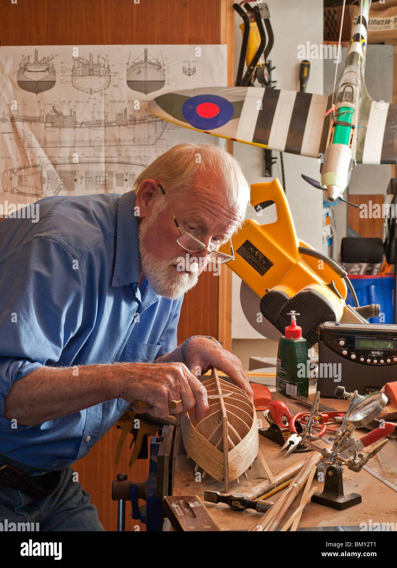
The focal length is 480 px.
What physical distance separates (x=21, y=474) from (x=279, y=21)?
3.13m

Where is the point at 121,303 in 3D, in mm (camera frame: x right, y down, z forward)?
(-206, 51, 1291)

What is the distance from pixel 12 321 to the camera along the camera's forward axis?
0.97 metres

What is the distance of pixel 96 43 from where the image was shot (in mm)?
2709

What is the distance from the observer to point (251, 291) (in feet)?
6.73

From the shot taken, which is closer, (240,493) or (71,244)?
(240,493)

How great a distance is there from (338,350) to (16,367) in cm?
98

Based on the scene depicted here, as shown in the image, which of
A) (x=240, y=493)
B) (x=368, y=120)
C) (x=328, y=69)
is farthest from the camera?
(x=328, y=69)

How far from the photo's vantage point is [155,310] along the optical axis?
60.2 inches

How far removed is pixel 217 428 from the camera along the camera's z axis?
108cm

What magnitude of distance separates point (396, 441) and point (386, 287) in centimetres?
243

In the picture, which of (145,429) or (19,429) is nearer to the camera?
(19,429)

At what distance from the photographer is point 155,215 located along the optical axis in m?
1.32

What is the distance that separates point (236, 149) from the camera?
3201mm

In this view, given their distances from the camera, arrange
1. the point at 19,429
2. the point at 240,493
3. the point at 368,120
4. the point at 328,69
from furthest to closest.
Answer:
the point at 328,69, the point at 368,120, the point at 19,429, the point at 240,493

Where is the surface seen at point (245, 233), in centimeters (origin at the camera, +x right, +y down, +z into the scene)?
(19, -21, 196)

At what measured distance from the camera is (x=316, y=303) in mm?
1744

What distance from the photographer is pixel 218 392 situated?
125 cm

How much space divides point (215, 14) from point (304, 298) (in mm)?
1788

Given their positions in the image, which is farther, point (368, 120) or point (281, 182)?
point (281, 182)

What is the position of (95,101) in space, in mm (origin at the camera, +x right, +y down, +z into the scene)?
(-580, -1034, 2734)

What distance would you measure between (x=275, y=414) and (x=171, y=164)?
733 mm

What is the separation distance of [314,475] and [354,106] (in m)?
1.84
